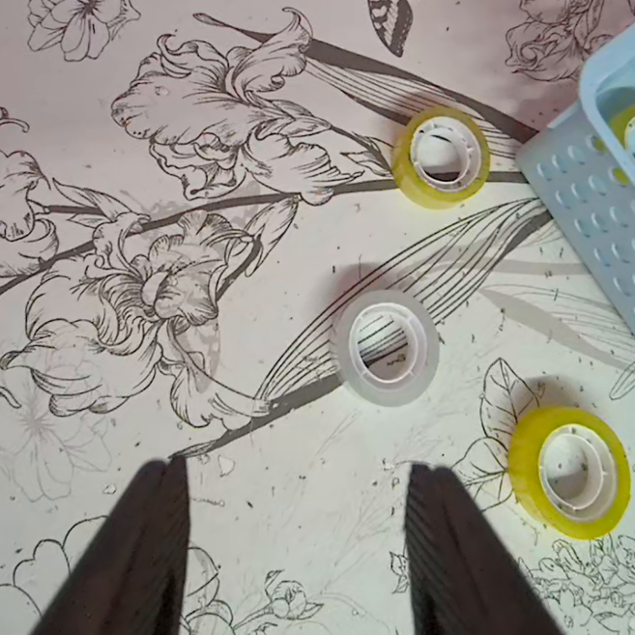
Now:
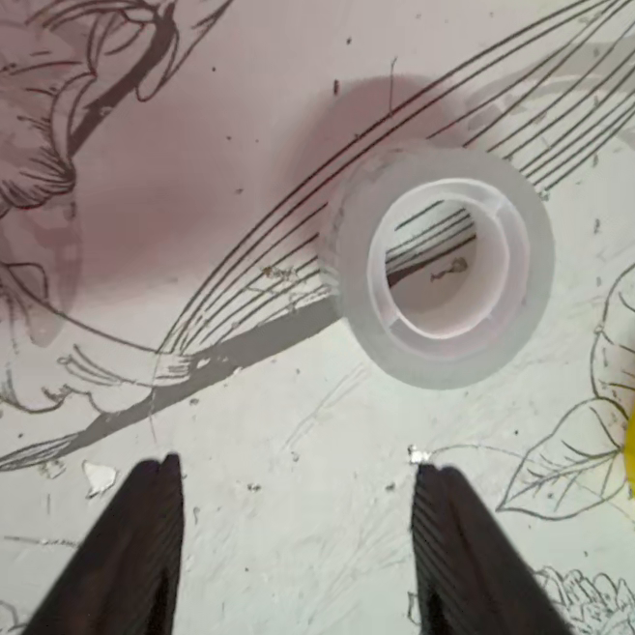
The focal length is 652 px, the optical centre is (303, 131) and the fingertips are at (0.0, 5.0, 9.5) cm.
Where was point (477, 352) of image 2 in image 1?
[415, 405]
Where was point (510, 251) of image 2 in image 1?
[425, 347]
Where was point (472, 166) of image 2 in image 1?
[400, 300]
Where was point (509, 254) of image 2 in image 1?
[424, 348]
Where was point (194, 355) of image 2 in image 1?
[271, 401]
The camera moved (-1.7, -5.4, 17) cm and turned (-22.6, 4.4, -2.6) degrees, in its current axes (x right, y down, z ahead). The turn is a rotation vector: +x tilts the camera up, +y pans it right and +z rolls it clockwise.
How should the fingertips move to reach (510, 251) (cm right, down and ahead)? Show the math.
Match in image 1: (425, 347)
Lens distortion: small, but non-square pixels can throw off triangulation
Depth by eye ≈ 13.7 cm
Right of the camera = (x − centre x) × depth ÷ focal length = (510 − 303) × 13.7 ÷ 652 = 4.3 cm
Down from the camera = (y − centre y) × depth ÷ focal length = (251 − 131) × 13.7 ÷ 652 = 2.5 cm
From the fingertips = (right, down, depth) − fingertips = (4.3, 2.5, 13.7) − (0.0, 5.0, 9.5) = (4.3, -2.5, 4.2) cm
Between the fingers? no
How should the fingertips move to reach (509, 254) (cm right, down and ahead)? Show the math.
Match in image 1: (424, 348)
Lens distortion: small, but non-square pixels can throw off triangulation
Depth by eye ≈ 13.7 cm
Right of the camera ≈ 4.4 cm
Down from the camera ≈ 2.4 cm
From the fingertips = (right, down, depth) − fingertips = (4.4, 2.4, 13.7) − (0.0, 5.0, 9.5) = (4.4, -2.6, 4.2) cm
Between the fingers? no
